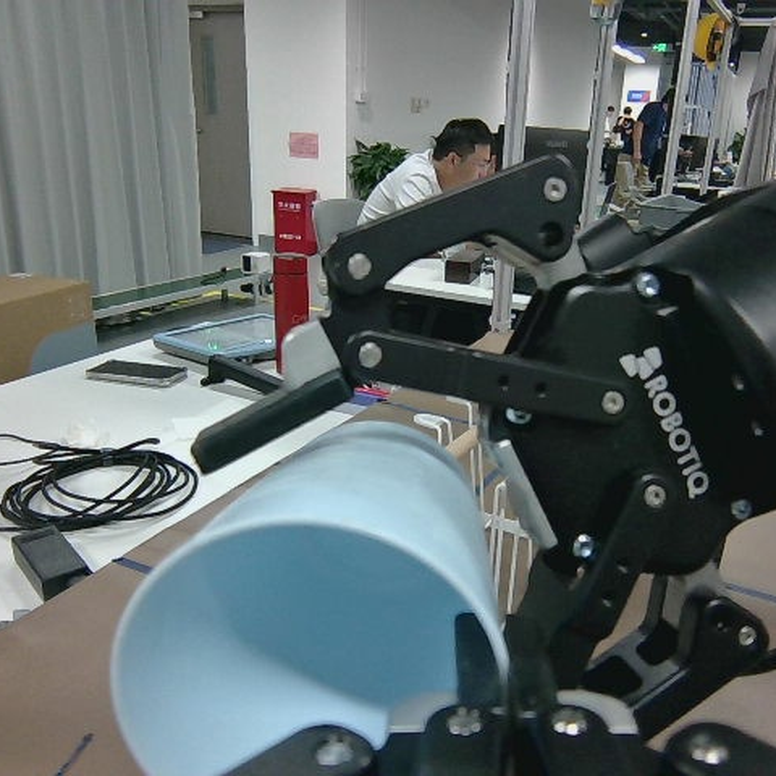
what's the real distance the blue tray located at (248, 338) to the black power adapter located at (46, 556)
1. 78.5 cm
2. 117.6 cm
1
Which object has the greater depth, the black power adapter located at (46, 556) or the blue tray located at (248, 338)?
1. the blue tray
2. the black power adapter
1
